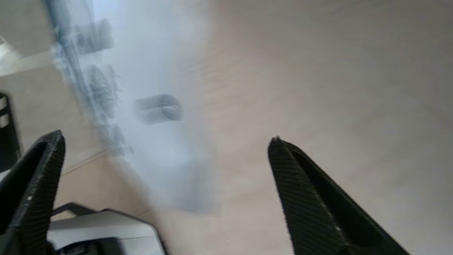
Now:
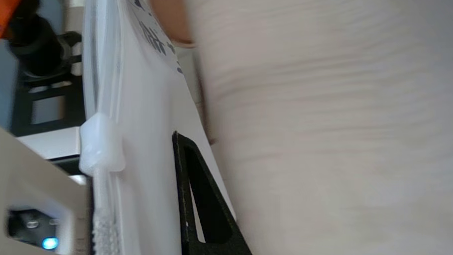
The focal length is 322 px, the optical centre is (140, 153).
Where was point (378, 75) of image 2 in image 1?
[216, 63]
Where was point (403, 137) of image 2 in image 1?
[239, 100]
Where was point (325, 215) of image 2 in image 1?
[198, 166]
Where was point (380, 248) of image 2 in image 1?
[238, 177]
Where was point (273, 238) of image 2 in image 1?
[166, 194]
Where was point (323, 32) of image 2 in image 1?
[175, 43]
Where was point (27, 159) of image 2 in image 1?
out of view
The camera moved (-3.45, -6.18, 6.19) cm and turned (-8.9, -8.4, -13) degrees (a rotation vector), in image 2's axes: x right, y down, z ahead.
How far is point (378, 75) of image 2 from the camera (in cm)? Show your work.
Same point in image 1: (216, 63)
Lens distortion: small
Corrected for the turn = (216, 63) rotated by (8.9, 8.4, 13) degrees = (300, 28)
Disparity in x = 300 − 378 = -78 px
Pixels from centre = 300 − 140 = 160 px
Depth = (focal length × move right − pixels from centre × move ahead) ÷ disparity = (322 × (-3.45) − 160 × 6.19) ÷ (-78) = (-1110.9 − 990.4) ÷ (-78) = -2101.3 ÷ (-78) = 26.9 cm
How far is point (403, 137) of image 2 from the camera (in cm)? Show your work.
Same point in image 1: (239, 100)
Lens distortion: too large to triangulate
Estimated depth ≈ 23.5 cm
